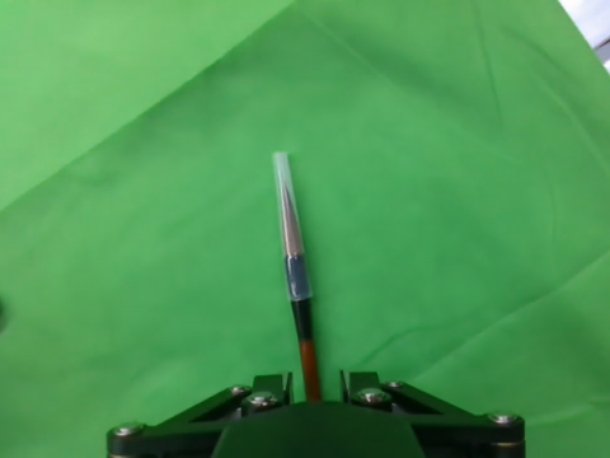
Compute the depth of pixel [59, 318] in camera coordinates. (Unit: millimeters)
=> 284
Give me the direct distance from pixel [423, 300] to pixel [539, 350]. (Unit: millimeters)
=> 59
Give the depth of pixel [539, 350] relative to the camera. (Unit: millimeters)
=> 271
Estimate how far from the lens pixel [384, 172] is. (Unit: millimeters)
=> 272
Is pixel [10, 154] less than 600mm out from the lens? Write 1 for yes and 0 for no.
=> 1
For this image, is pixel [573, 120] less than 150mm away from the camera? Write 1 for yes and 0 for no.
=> 0
